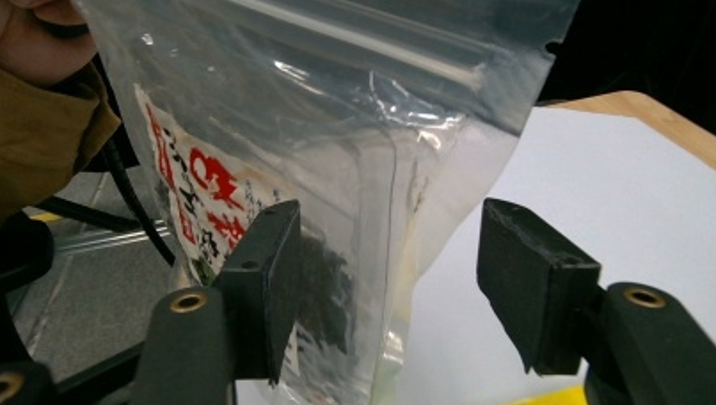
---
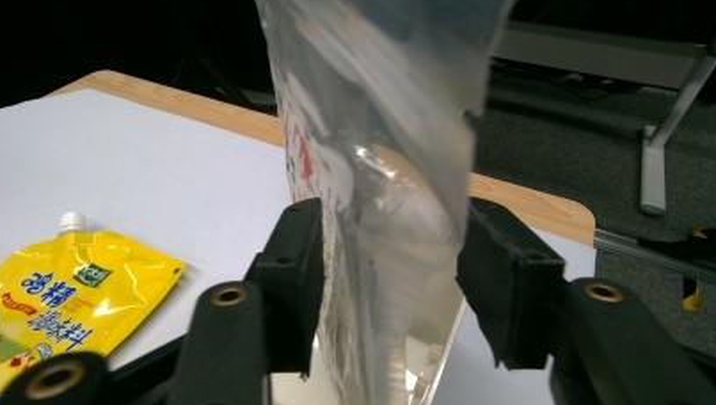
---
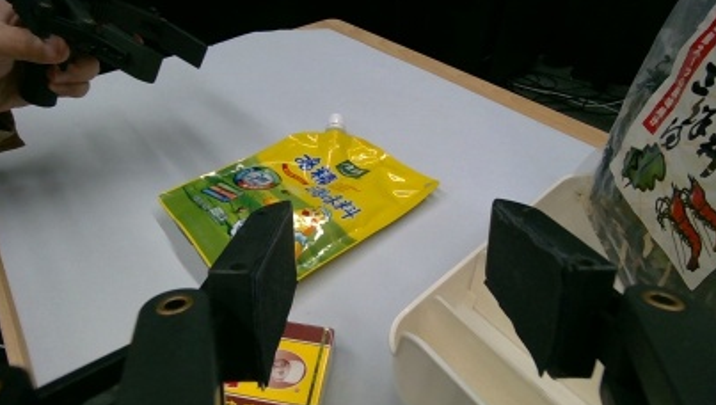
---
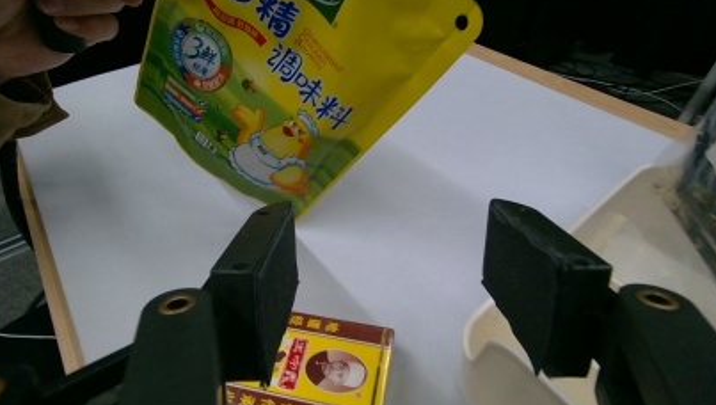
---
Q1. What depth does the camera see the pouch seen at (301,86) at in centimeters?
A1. 21.8 cm

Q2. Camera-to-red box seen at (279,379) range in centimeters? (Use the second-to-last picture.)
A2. 21.2 cm

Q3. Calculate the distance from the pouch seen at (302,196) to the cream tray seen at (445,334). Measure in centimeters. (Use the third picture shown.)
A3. 17.0 cm

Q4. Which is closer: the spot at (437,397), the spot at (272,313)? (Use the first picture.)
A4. the spot at (272,313)

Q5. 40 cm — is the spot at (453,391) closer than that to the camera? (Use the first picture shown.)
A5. yes

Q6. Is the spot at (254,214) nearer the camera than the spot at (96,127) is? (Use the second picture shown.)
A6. yes

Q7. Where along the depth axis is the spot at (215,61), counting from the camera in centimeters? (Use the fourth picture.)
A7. 22.8 cm

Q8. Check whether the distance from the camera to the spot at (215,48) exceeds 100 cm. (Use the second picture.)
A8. yes

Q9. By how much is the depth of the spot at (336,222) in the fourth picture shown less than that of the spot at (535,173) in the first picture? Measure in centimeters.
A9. 7.8 cm

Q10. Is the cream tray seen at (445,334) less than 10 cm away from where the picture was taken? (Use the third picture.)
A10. no

